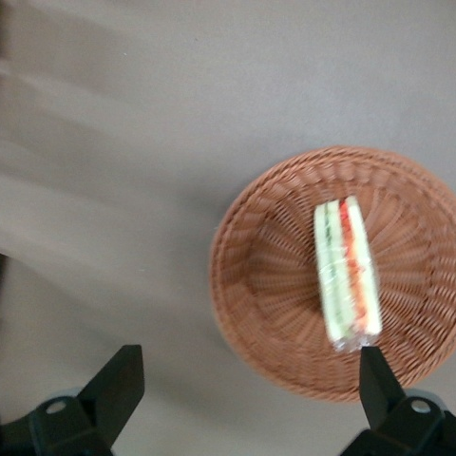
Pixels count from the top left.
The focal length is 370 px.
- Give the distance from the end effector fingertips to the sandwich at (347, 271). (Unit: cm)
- Around 20.7 centimeters, I'd say.
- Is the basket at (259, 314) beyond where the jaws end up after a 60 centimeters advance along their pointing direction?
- no
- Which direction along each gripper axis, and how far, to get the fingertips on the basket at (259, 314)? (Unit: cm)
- It's 1.3 centimeters to the left, 9.6 centimeters down and 27.9 centimeters forward in the gripper's frame.
